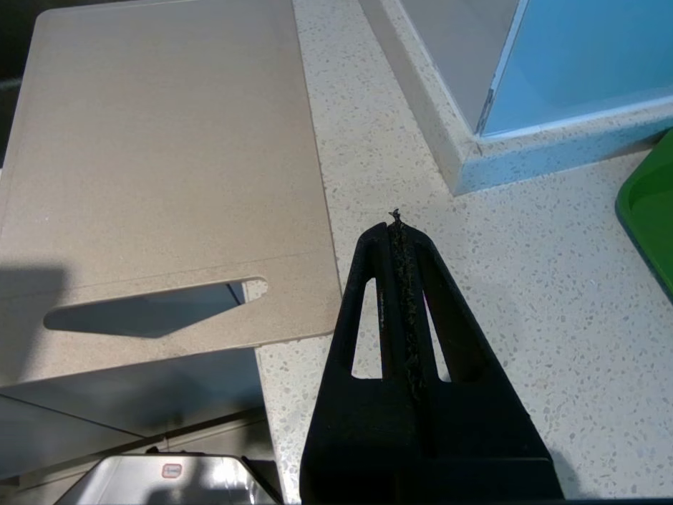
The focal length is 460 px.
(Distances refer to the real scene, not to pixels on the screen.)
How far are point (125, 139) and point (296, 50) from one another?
0.562 ft

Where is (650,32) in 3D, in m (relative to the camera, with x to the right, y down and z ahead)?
(0.194, -0.136, 0.280)

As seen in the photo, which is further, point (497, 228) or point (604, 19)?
point (497, 228)

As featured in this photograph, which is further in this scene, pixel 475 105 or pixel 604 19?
pixel 475 105

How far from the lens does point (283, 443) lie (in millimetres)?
271

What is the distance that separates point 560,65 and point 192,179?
0.268 m

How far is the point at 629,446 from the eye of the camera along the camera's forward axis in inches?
10.25

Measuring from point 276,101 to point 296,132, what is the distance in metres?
0.040

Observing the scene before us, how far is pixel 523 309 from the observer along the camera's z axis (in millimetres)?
304

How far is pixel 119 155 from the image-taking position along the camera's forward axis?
14.76 inches

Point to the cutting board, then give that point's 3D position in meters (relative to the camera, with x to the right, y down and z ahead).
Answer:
(162, 160), at (-0.137, -0.072, 0.371)

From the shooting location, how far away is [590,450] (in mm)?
259

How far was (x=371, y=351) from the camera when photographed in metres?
0.293

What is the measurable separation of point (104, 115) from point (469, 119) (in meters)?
0.299

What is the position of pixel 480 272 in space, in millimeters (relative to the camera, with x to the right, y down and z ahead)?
(99, 14, 318)

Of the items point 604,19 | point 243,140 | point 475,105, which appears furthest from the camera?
point 243,140

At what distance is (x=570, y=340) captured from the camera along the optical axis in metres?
0.293

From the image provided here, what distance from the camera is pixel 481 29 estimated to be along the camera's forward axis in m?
0.286
